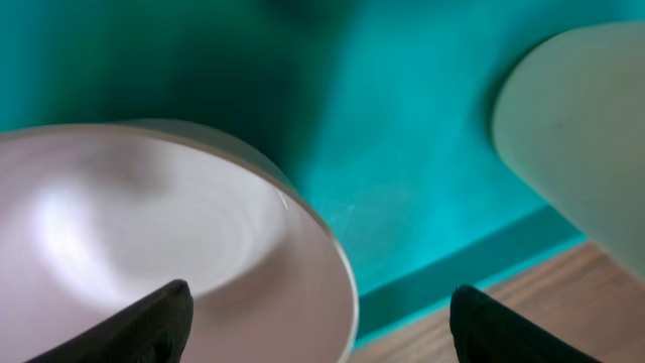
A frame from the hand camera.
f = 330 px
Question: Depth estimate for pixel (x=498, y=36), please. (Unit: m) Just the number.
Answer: 0.114

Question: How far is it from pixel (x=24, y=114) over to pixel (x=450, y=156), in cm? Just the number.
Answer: 15.1

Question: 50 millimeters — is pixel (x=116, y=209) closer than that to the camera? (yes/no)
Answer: no

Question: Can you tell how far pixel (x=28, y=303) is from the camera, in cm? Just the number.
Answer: 11.0

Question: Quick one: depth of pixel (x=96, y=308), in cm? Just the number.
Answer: 12.6

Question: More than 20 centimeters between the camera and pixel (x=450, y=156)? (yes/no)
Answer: no

